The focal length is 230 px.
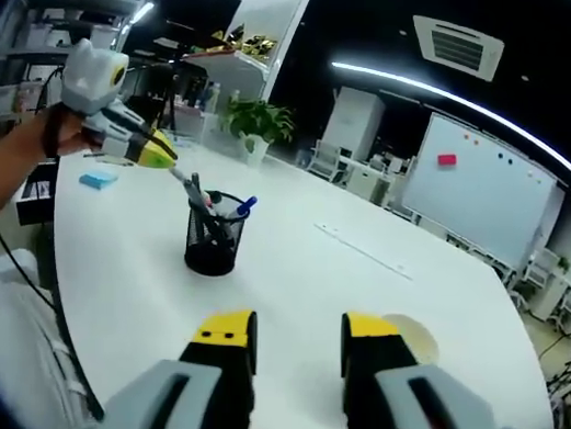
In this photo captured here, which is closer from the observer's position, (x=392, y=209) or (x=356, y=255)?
(x=356, y=255)

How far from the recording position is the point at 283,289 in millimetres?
340

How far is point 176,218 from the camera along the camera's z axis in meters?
0.423

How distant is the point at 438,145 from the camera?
1038 millimetres

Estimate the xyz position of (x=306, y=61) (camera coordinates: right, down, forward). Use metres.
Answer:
(0.411, -3.362, 4.298)

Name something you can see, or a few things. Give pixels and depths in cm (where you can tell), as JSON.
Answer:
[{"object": "black mesh pen holder", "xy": [210, 248]}, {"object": "ruler-like strip", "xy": [363, 250], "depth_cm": 55.7}, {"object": "potted plant", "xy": [259, 123], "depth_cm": 96.5}]

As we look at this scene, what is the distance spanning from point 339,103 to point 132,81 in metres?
6.032

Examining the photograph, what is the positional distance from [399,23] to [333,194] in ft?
8.491

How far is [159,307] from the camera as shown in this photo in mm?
228

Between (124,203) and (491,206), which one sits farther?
(491,206)

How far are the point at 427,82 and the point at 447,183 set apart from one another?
3.196m

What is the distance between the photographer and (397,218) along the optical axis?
0.999 meters

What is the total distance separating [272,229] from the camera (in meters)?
0.520

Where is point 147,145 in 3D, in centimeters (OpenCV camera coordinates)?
(-16.5, -7.9, 23.0)

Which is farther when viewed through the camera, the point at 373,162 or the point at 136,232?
the point at 373,162

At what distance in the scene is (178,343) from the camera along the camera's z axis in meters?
0.196

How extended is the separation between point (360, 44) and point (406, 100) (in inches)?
92.86

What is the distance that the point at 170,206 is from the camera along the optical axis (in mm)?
458
